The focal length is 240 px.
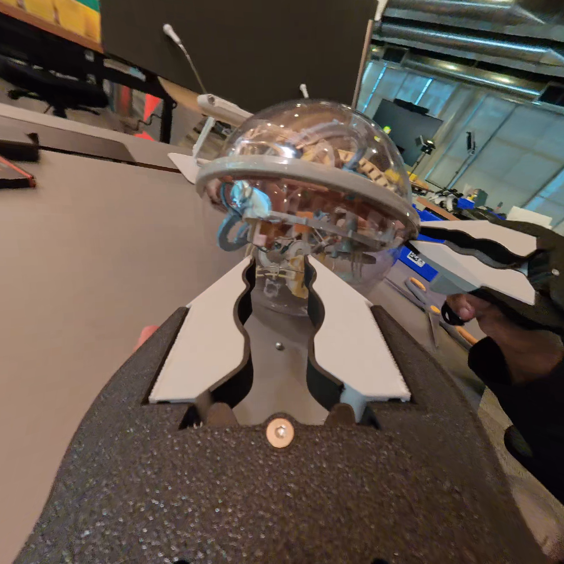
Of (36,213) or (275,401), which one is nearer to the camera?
(275,401)

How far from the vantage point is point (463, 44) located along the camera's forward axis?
4.008m

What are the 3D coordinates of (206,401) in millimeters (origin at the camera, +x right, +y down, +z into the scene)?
(-20, 32, 63)

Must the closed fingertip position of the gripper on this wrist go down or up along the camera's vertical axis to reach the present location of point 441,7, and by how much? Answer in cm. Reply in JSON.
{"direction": "up", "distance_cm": 416.7}

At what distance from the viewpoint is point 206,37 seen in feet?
1.143

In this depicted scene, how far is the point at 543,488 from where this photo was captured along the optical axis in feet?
0.903

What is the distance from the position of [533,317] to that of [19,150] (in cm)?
56.2

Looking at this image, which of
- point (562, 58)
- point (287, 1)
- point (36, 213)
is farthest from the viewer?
point (562, 58)

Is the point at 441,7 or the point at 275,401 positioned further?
the point at 441,7

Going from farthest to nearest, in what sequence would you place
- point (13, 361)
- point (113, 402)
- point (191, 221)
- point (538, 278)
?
point (191, 221) > point (538, 278) > point (13, 361) > point (113, 402)

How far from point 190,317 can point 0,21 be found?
1.823 m

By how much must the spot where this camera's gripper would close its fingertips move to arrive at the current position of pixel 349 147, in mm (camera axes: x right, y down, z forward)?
(44, -74, 2)

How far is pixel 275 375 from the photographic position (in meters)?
0.207

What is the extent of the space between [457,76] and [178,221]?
736.3cm

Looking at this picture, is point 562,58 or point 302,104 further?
point 562,58

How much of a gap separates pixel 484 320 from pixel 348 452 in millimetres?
265

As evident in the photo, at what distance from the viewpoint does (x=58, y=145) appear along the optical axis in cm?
36.5

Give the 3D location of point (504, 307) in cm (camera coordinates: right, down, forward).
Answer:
(17.6, 2.0, 18.7)

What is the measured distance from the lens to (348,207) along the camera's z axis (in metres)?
0.144

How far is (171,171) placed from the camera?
466mm

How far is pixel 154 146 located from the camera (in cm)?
52.5

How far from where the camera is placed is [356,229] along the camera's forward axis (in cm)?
15.0

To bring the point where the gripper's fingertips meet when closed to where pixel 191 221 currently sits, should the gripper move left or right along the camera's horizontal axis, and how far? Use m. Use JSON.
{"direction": "left", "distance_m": 0.133}

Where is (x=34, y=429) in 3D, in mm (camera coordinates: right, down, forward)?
(-132, 78, 126)

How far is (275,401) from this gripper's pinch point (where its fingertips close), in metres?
0.116

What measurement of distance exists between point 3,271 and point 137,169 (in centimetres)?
29.2

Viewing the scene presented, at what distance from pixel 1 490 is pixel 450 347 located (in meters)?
0.458
